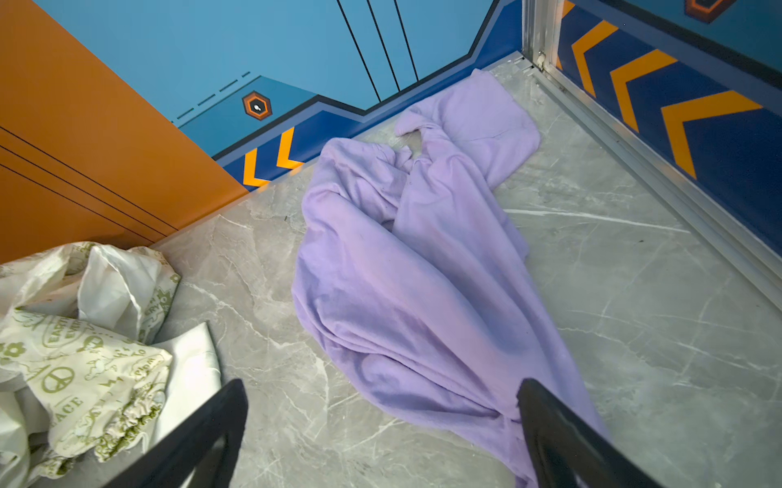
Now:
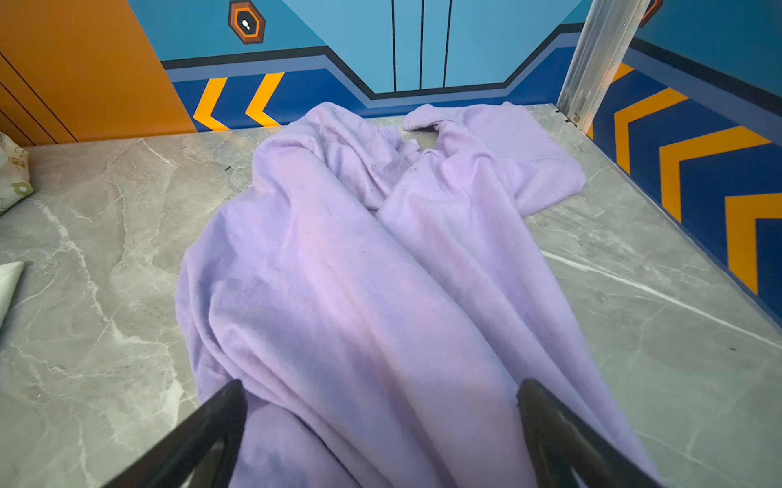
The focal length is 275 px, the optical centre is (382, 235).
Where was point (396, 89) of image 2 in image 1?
[380, 100]
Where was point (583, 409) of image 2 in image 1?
[522, 311]
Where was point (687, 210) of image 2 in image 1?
[639, 121]
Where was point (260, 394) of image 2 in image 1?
[363, 351]
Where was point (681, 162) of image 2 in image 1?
[627, 83]
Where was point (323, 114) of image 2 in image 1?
[334, 153]
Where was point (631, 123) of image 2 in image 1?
[585, 53]
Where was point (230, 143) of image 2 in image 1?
[278, 196]
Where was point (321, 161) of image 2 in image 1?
[347, 198]
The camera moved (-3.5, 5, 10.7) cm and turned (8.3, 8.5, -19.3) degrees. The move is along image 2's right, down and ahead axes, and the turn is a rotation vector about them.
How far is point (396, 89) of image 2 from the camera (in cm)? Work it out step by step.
Match in image 1: (380, 100)
Lens distortion: small, but non-square pixels can throw off triangulation
Estimated depth: about 41.2 cm
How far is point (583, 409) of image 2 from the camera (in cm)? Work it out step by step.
Match in image 1: (522, 311)
Lens distortion: small, but non-square pixels can throw off triangulation
Estimated depth: about 11.8 cm
